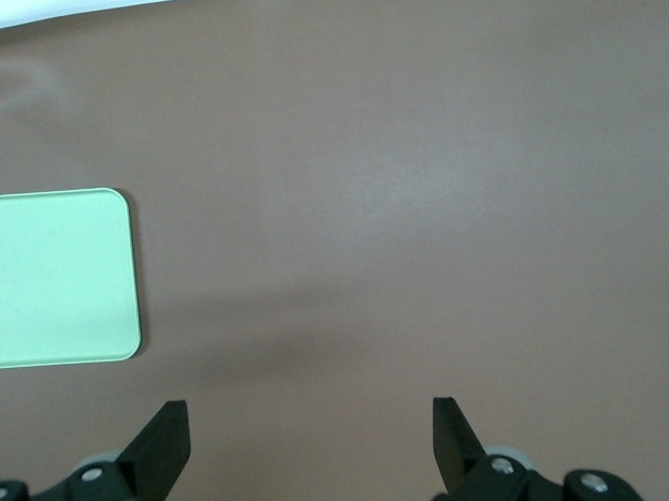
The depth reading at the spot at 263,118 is 63 cm.
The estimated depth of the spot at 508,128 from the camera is 62 cm.
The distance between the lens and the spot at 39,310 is 64 cm.
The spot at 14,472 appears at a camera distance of 66 cm.
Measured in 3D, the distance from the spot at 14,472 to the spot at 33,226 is 39 cm.
